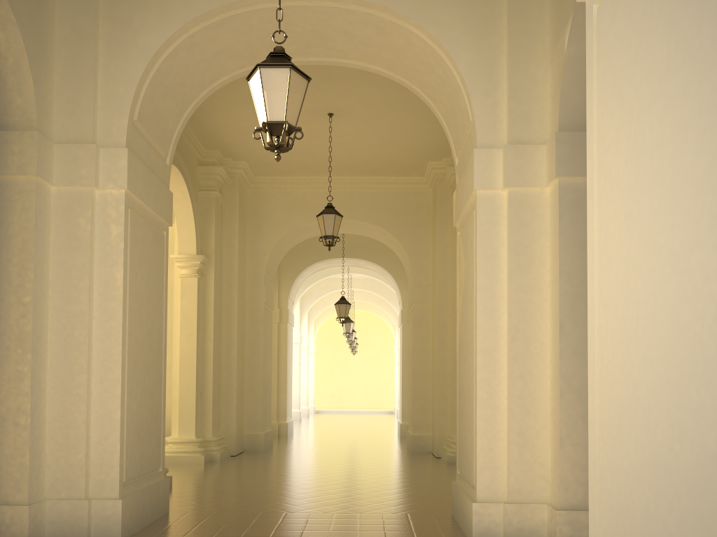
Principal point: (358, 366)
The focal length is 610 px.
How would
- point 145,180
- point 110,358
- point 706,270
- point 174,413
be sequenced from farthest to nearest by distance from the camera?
point 174,413
point 145,180
point 110,358
point 706,270

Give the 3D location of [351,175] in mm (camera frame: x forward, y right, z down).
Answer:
(14557, -158, -4542)

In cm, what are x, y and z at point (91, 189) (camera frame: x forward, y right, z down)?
(619, -270, -179)

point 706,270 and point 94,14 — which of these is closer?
point 706,270

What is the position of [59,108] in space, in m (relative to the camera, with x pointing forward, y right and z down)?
(6.22, -3.03, -2.62)

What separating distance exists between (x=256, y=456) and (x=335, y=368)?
91.6 ft

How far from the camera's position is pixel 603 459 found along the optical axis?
113 inches

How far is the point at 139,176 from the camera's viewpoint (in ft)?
21.6

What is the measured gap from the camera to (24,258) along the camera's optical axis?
5873 mm

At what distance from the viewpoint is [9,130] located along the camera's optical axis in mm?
5914

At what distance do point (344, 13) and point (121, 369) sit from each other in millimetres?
4476

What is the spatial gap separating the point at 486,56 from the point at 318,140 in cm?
672

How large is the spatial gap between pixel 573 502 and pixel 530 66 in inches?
171

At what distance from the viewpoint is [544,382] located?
19.9ft

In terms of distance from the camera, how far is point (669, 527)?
7.35 ft

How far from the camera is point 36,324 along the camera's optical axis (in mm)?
5928

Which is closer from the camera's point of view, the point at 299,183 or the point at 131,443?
the point at 131,443

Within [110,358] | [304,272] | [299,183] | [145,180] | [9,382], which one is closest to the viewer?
[9,382]

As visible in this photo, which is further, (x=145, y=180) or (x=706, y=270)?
(x=145, y=180)

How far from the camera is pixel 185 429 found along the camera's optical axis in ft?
41.3

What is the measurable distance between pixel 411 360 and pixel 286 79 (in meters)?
11.0

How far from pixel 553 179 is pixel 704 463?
4.44 m

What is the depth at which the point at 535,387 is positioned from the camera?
6.07 metres
